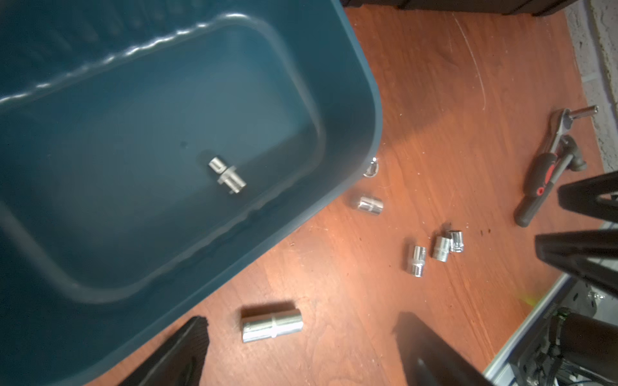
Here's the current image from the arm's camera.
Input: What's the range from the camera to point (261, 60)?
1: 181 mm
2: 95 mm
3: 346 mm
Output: 1: 181 mm
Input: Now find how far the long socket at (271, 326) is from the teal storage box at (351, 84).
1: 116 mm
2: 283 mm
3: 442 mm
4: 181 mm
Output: 4: 181 mm
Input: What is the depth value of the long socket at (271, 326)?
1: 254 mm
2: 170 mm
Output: 2: 170 mm
